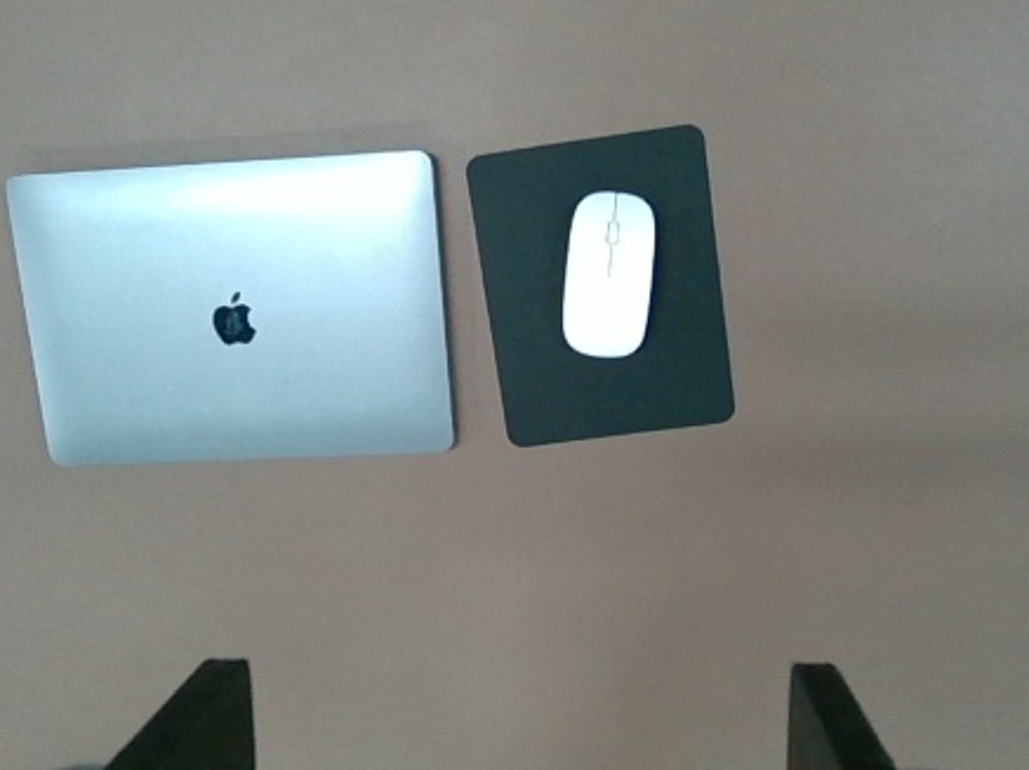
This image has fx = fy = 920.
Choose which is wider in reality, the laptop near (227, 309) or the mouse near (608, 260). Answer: the laptop
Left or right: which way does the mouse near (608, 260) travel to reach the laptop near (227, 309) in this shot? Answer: left
